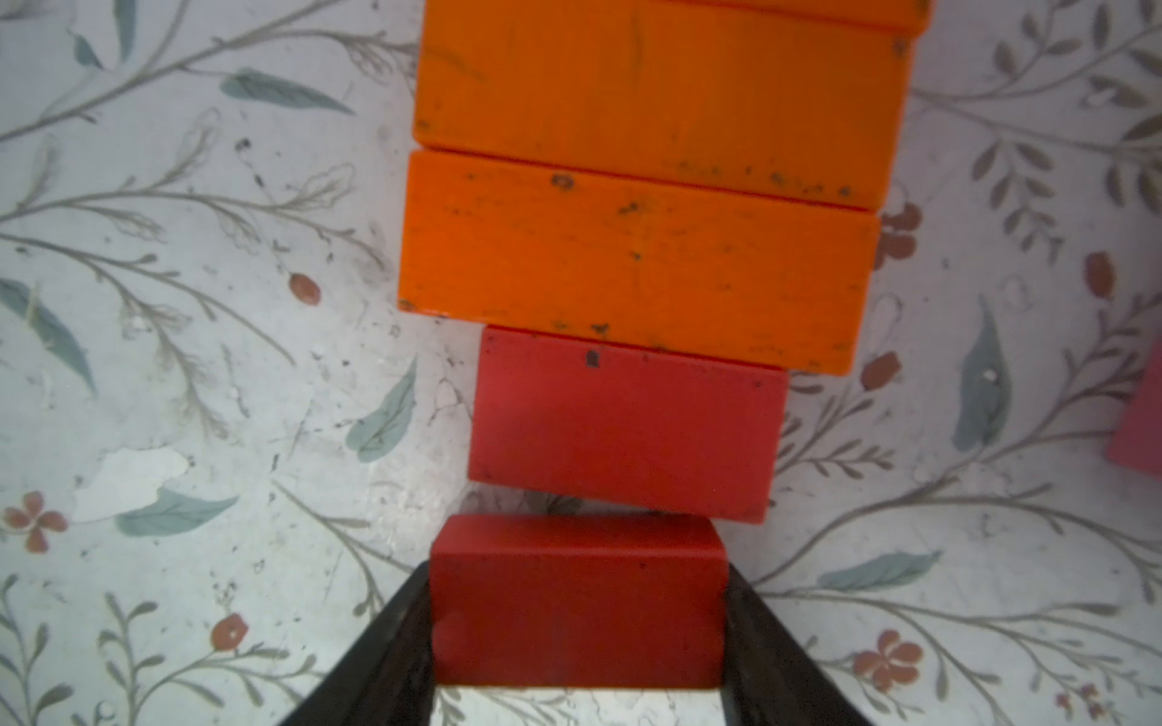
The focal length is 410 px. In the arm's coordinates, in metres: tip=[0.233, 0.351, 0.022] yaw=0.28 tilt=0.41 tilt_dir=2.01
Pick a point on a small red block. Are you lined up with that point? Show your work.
Small red block: at (576, 603)
Where the gripper would land: (578, 587)
Offset right in the image ≈ 0.000 m
Offset up in the image ≈ 0.005 m (measured in the arm's xy plane; from this camera angle, the point appears below the landing spot)
Image right, in the arm's axes = (cos(yaw), sin(yaw)) = (cos(0.28), sin(0.28)) = (0.961, 0.276)
Image up, in the arm's axes = (-sin(yaw), cos(yaw)) = (-0.276, 0.961)
Move = offset right * image right + offset up * image up = 0.000 * (0.961, 0.276) + 0.005 * (-0.276, 0.961) = (-0.001, 0.005) m
New position = tip + move = (0.233, 0.351) + (-0.001, 0.005) = (0.232, 0.356) m
Length of the move = sqrt((-0.001)^2 + 0.005^2) = 0.005 m
Lined up (within 0.02 m)? 0.005 < 0.02, so yes
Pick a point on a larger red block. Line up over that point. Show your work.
Larger red block: at (624, 428)
Where the gripper would land: (578, 587)
Offset right in the image ≈ 0.009 m
Offset up in the image ≈ 0.039 m
Image right, in the arm's axes = (cos(yaw), sin(yaw)) = (cos(0.28), sin(0.28)) = (0.961, 0.276)
Image up, in the arm's axes = (-sin(yaw), cos(yaw)) = (-0.276, 0.961)
Move = offset right * image right + offset up * image up = 0.009 * (0.961, 0.276) + 0.039 * (-0.276, 0.961) = (-0.002, 0.040) m
New position = tip + move = (0.233, 0.351) + (-0.002, 0.040) = (0.231, 0.391) m
Length of the move = sqrt((-0.002)^2 + 0.040^2) = 0.040 m
Lined up before the move (within 0.02 m)? 0.040 >= 0.02, so no
